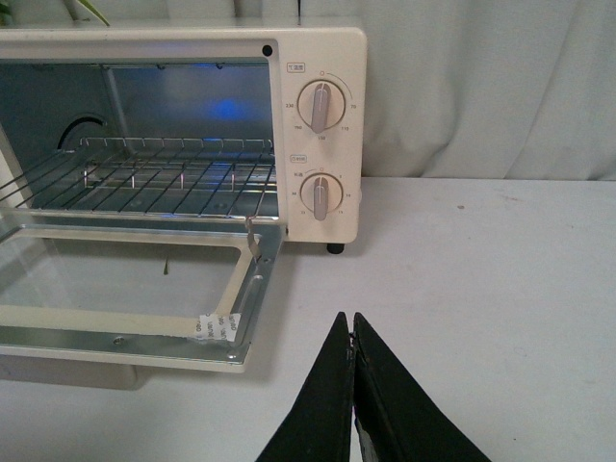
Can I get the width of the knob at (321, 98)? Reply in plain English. It's about 3.6 cm across.
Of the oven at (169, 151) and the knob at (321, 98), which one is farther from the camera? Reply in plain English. Looks like the oven.
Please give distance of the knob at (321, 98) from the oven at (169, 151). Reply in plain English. Estimated: 31.5 cm.
